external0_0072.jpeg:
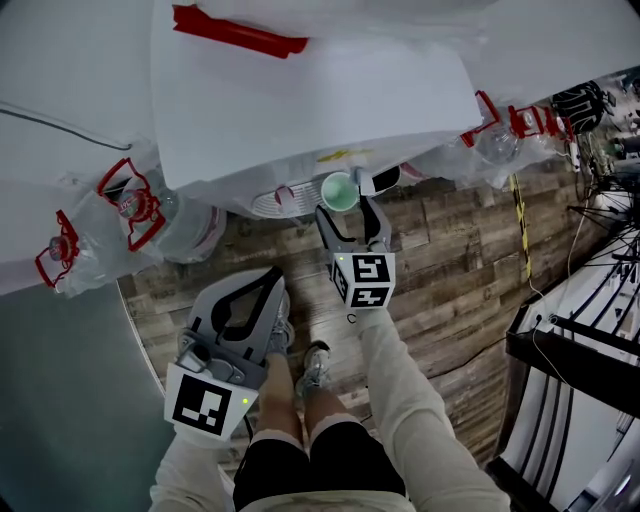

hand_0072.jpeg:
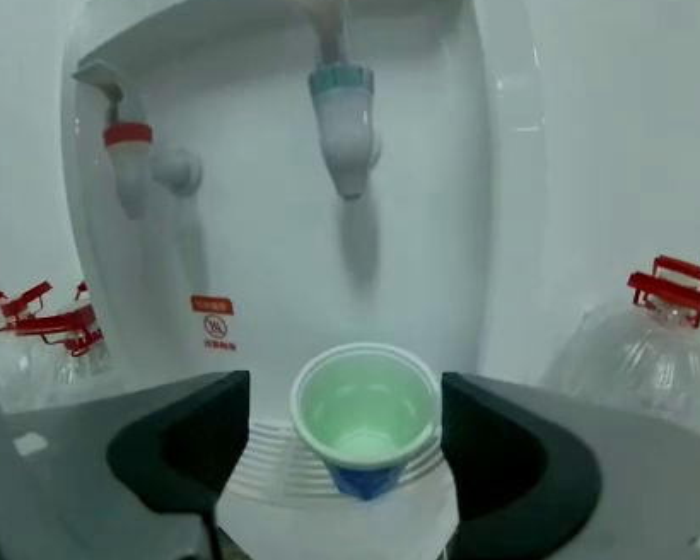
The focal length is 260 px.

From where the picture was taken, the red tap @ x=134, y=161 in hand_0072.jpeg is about four inches away.
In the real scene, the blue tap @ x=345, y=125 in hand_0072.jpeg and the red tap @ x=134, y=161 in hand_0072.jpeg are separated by four inches, point to point.
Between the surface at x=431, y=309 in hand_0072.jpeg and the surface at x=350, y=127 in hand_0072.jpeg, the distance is five inches.
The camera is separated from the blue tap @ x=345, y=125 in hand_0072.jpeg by three inches.
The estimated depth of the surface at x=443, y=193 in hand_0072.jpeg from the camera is five inches.
